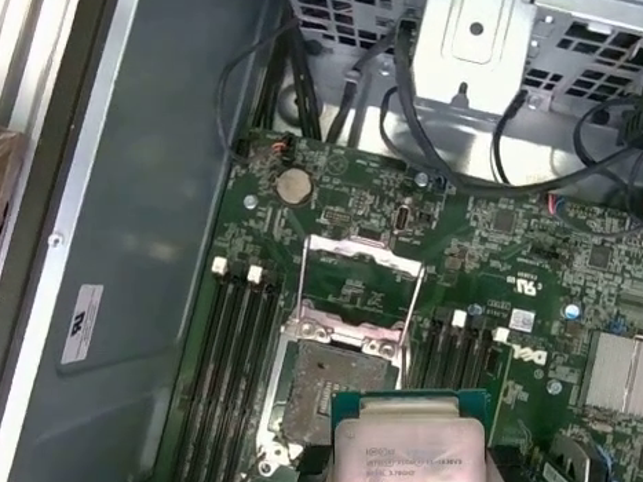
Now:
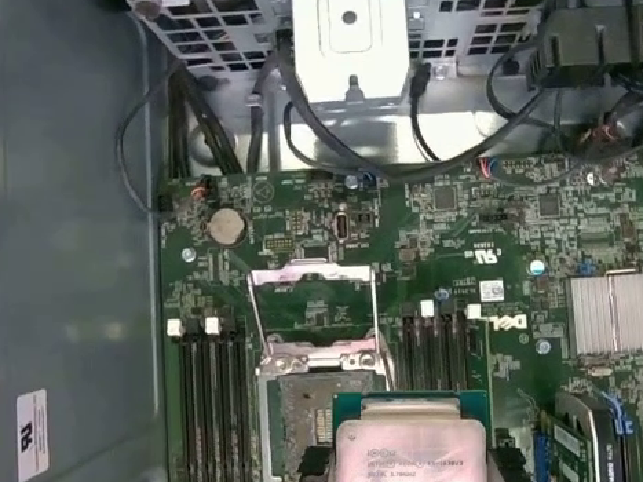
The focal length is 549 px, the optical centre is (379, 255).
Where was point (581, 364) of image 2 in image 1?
[585, 414]
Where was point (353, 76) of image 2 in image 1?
[464, 84]
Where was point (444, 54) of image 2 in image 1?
[543, 86]
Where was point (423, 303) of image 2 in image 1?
[456, 312]
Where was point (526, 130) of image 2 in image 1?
[598, 180]
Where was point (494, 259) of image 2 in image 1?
[533, 292]
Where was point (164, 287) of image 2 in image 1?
[219, 225]
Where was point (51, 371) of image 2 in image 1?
[111, 272]
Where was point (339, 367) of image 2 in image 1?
[359, 347]
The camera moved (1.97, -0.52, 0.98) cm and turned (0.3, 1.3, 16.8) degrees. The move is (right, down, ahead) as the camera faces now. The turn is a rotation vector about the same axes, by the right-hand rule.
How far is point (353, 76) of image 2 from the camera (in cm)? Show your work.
In image 1: (464, 84)
Lens distortion: small
Without the rotation = (464, 84) rotated by (-0.3, -1.3, -16.8) degrees = (399, 72)
Parallax in x = 399 - 353 = 46 px
Pixels from centre = 399 - 379 = 20 px
Depth = (focal length * move right - pixels from centre * move ahead) / parallax = (549 * 1.97 - 20 * 0.98) / 46 = (1081.53 - 19.6) / 46 = 1061.93 / 46 = 23.1 cm
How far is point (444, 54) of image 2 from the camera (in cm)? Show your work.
In image 1: (543, 86)
Lens distortion: small
Without the rotation = (543, 86) rotated by (-0.3, -1.3, -16.8) degrees = (475, 52)
Parallax in x = 475 - 444 = 31 px
Pixels from centre = 475 - 379 = 96 px
Depth = (focal length * move right - pixels from centre * move ahead) / parallax = (549 * 1.97 - 96 * 0.98) / 31 = (1081.53 - 94.08) / 31 = 987.45 / 31 = 31.9 cm
